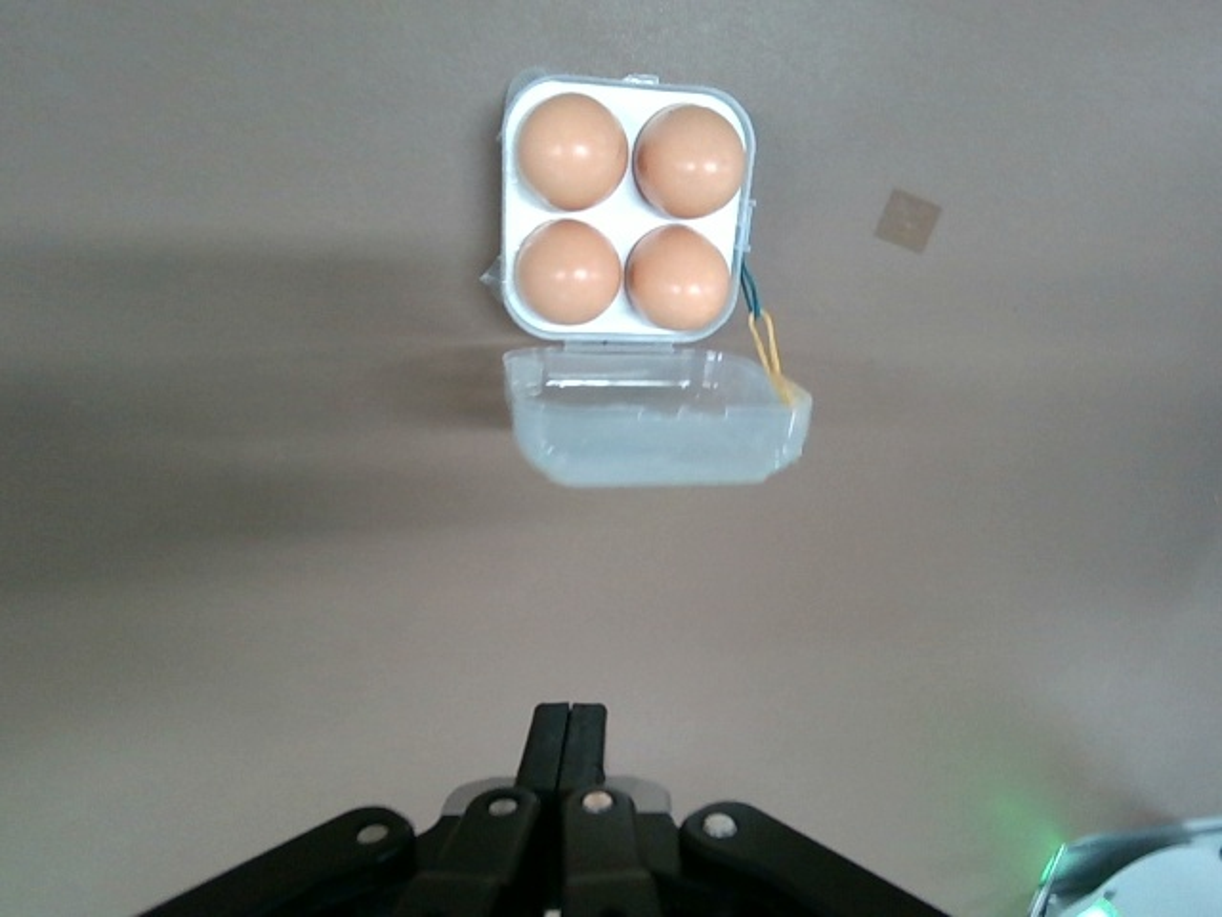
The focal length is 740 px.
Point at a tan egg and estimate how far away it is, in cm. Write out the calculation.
Pixel: (571, 149)
Edges: (533, 112), (611, 190)
Apparent size = √((611 - 533)² + (190 - 112)²) = 110 px
Physical size ≈ 4.0 cm
Depth = focal length × physical size / apparent size = 740 × 4.0 / 110 = 26.9 cm
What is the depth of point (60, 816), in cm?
40.0
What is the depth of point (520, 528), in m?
0.38
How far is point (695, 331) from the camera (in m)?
0.30
